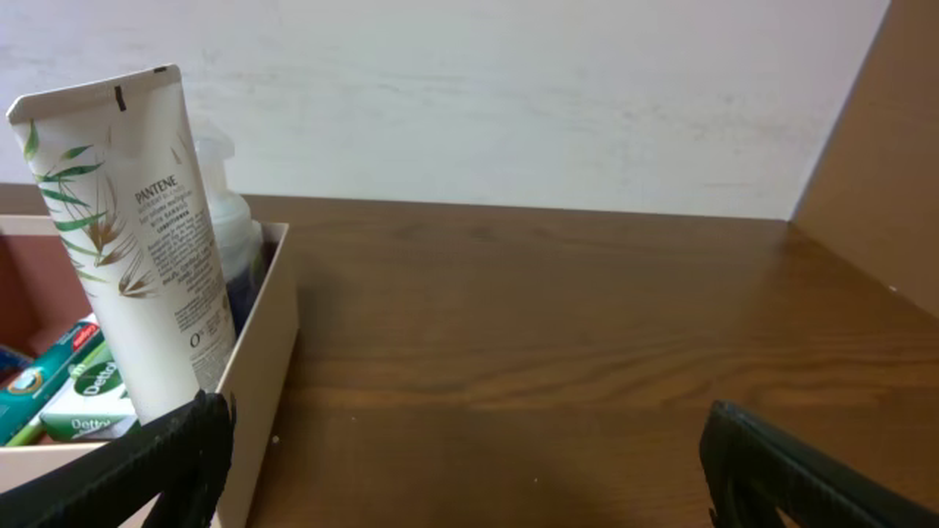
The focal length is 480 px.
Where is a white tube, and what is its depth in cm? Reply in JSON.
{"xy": [103, 131], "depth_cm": 16.0}
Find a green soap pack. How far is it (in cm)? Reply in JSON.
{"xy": [90, 412], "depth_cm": 26.1}
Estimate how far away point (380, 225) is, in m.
0.554
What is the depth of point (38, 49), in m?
0.502
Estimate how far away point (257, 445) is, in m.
0.259
